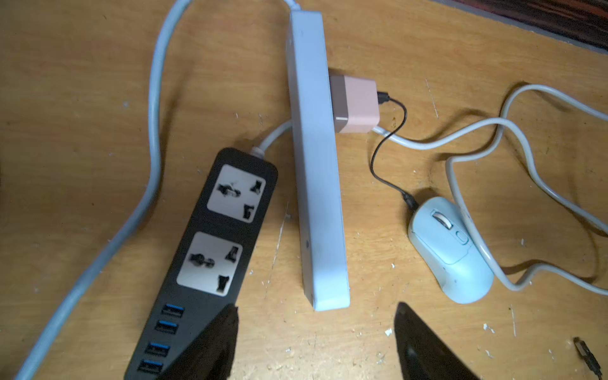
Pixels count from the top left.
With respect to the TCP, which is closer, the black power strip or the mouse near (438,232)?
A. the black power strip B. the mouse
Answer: A
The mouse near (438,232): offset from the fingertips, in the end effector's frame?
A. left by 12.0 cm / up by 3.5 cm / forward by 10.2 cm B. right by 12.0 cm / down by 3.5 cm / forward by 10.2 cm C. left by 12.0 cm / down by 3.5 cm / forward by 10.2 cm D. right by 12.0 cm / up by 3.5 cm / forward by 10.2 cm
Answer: B
